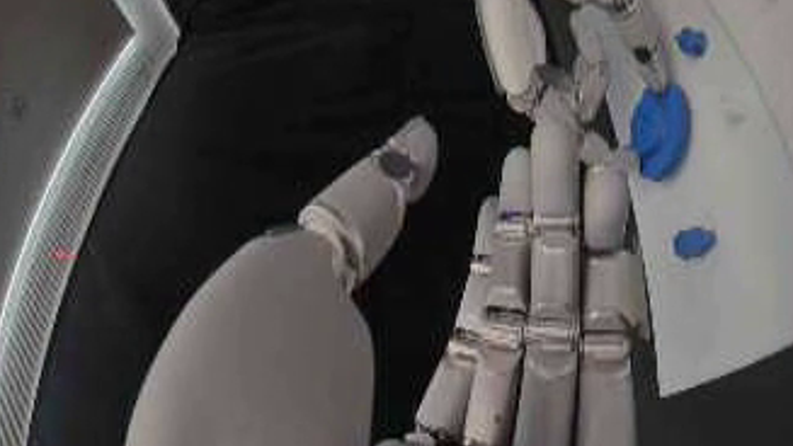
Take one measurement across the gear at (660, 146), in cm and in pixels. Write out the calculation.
True size ≈ 5.0 cm
Endpoints: (660, 93), (660, 180)
Apparent size = 180 − 93 = 87 px
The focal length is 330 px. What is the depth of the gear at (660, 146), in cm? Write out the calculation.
Distance from the camera = focal length × true size ÷ apparent size = 330 × 5.0 ÷ 87 = 19.0 cm
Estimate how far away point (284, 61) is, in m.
1.12
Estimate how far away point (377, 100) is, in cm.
92.5
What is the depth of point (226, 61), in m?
1.24
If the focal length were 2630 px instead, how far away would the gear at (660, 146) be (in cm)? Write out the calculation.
Distance from the camera = focal length × true size ÷ apparent size = 2630 × 5.0 ÷ 87 = 151.1 cm
